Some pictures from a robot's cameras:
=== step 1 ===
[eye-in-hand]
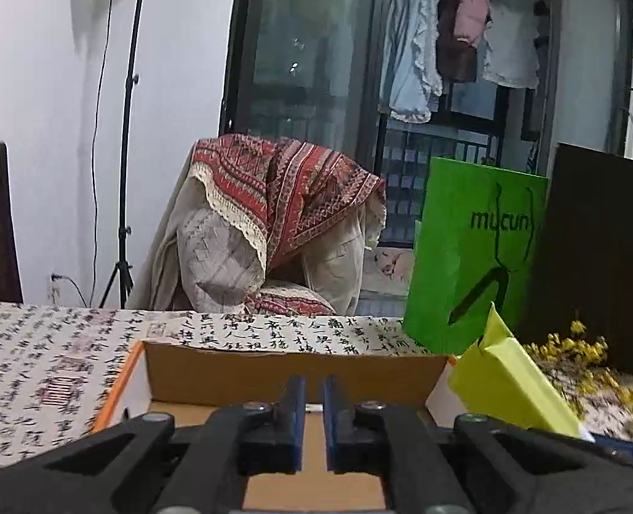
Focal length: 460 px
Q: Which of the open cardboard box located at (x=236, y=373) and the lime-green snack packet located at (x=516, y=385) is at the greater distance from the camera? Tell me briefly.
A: The open cardboard box, by depth.
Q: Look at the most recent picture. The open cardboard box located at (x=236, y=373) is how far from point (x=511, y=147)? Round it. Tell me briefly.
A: About 145 inches.
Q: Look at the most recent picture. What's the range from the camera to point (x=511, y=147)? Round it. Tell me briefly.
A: Roughly 139 inches from the viewpoint.
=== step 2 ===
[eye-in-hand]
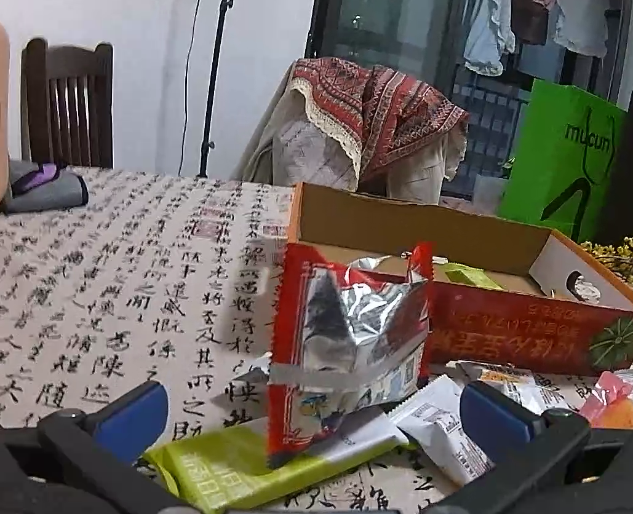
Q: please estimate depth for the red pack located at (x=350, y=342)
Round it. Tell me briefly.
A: It's 8 inches away.
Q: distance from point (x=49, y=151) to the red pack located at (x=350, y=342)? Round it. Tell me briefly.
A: About 34 inches apart.
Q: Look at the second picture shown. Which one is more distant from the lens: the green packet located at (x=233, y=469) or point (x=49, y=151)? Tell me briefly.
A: Point (x=49, y=151) is deeper.
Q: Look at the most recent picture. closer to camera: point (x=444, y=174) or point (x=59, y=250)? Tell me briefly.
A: Point (x=59, y=250), I think.
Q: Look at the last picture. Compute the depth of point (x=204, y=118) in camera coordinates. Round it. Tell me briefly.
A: I'd say 69 inches.
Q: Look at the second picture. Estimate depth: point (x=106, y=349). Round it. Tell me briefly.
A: Around 11 inches.
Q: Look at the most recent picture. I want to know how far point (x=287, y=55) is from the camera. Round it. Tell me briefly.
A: Close to 72 inches.
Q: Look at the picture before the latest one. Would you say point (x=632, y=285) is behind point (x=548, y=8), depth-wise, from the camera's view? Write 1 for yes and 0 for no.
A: 0
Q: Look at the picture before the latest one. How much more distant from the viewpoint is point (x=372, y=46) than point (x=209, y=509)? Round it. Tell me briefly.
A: Roughly 74 inches farther from the camera.
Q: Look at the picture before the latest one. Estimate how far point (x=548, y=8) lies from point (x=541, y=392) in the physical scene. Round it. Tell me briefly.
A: Around 130 inches, point to point.
